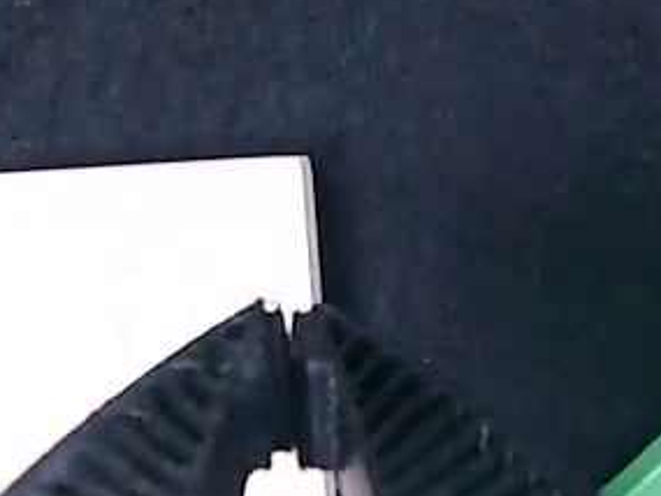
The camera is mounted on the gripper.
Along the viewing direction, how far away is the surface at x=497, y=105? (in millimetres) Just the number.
152
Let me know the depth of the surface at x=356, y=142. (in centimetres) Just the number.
15.5
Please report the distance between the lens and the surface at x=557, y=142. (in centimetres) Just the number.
15.1
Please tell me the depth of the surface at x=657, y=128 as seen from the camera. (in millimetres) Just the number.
150
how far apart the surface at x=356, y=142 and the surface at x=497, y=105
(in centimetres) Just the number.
2.1
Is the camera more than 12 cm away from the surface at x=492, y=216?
yes
